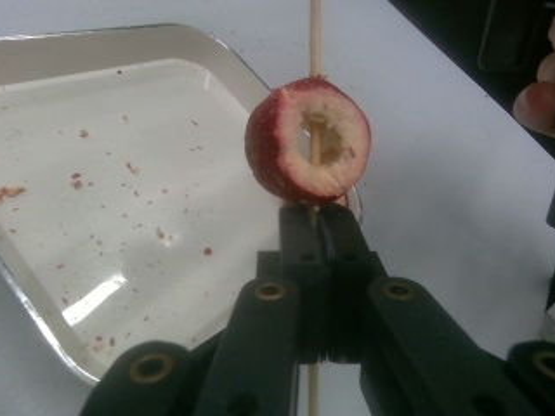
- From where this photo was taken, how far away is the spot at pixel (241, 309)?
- It's roughly 6.6 centimeters from the lens.
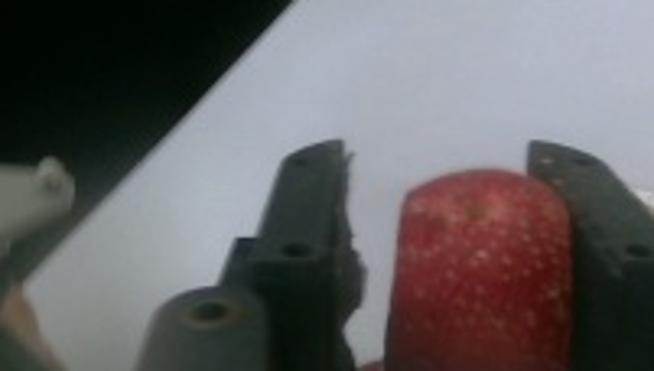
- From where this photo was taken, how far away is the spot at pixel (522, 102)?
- It's roughly 31.1 centimeters from the lens.
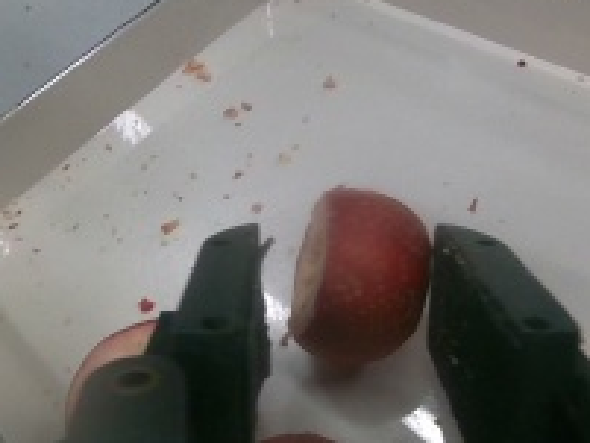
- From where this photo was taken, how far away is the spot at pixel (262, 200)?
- It's roughly 14.7 centimeters from the lens.
